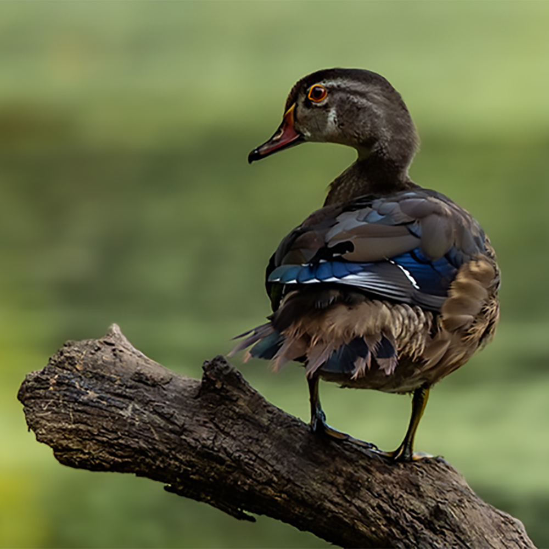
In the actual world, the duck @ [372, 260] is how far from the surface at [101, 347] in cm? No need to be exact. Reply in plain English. I'd say 22cm.
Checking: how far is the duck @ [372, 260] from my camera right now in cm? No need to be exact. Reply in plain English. Looks like 92cm.
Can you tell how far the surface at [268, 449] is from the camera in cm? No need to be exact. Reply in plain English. The camera is 97cm from the surface at [268, 449].
